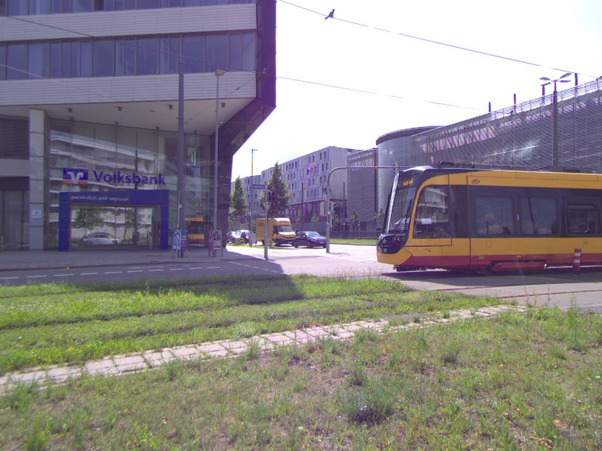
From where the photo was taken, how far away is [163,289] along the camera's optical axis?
29.1 ft

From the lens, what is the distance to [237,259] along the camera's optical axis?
1791cm

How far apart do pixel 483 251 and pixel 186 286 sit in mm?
9087

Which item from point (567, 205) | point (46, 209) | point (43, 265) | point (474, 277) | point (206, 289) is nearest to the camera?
point (206, 289)

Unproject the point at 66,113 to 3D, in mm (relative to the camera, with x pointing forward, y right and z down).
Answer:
(27315, -15127, -6938)

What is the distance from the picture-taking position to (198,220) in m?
32.0

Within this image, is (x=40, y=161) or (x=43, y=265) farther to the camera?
(x=40, y=161)

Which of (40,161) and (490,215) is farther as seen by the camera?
(40,161)

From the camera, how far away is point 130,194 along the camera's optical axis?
27.4 metres

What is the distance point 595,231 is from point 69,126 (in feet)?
98.4

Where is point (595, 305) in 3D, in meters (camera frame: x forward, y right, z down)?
(7.31, 5.25, 1.37)

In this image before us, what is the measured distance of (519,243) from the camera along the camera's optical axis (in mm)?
13307

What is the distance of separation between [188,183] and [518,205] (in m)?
24.6

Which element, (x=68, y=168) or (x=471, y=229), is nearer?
(x=471, y=229)

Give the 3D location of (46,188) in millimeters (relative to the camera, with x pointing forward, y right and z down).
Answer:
(27454, -16421, -2290)

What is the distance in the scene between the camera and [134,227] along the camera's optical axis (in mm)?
33820

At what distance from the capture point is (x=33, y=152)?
2541 cm

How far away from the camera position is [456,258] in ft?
42.2

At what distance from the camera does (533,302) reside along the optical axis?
7690mm

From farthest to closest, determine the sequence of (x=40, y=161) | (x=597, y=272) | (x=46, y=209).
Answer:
(x=46, y=209) > (x=40, y=161) > (x=597, y=272)

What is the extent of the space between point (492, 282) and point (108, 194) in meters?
23.8

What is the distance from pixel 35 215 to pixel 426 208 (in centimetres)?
2322

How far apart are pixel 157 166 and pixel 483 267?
25176mm
